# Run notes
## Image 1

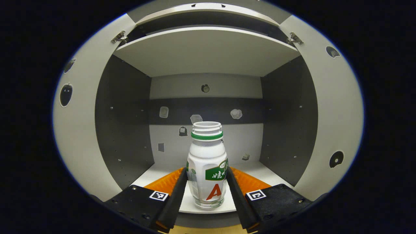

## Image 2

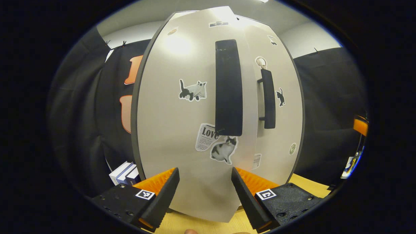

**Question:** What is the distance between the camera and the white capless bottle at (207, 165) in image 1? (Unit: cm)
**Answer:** 9.6 centimetres

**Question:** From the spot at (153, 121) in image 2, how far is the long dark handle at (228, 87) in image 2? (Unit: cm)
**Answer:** 11.2 centimetres

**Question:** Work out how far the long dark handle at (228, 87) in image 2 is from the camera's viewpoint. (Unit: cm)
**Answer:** 12.6 centimetres

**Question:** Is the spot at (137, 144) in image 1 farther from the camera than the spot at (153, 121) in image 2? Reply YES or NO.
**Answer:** YES

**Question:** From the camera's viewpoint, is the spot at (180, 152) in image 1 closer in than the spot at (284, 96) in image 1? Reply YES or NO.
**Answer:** NO

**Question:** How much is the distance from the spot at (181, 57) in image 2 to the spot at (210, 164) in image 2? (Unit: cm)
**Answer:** 18.4 centimetres

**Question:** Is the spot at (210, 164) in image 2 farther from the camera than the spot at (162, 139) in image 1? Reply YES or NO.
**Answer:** NO

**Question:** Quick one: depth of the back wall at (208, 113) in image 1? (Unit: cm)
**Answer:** 40.1 centimetres

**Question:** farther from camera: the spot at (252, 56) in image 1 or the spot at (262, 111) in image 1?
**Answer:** the spot at (262, 111) in image 1

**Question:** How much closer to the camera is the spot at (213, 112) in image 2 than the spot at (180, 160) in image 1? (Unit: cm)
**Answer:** 26.4 centimetres

